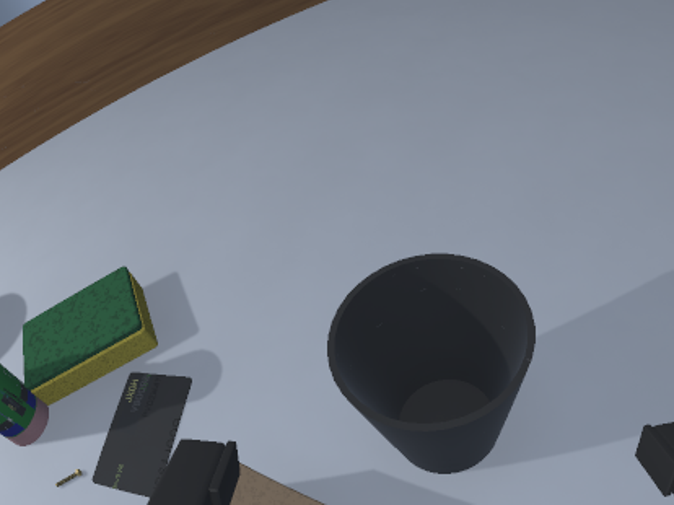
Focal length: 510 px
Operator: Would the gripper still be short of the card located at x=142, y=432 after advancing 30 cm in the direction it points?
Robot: No.
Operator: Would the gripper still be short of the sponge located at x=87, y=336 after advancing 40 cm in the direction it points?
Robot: No.
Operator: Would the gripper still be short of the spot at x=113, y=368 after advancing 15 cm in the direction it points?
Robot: Yes.
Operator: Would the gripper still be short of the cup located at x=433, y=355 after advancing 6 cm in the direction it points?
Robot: Yes.
